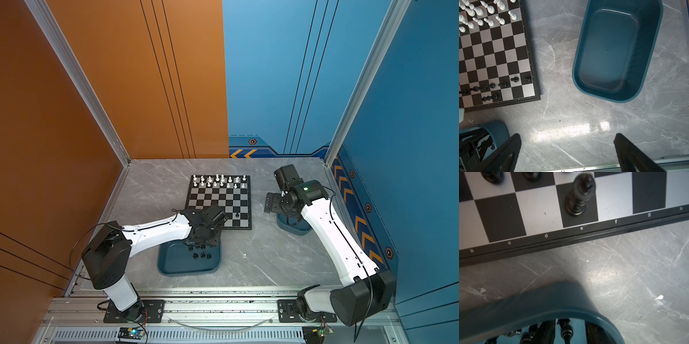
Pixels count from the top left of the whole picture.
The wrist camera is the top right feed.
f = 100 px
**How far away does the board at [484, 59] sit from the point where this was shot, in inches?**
11.2 inches

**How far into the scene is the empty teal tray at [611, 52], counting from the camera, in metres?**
0.289 metres

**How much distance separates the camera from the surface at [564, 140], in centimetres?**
31.4 centimetres

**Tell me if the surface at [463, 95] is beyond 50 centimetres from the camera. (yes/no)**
No

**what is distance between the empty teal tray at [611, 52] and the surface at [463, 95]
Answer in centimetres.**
49.0 centimetres

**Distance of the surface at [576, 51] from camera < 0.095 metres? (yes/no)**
No

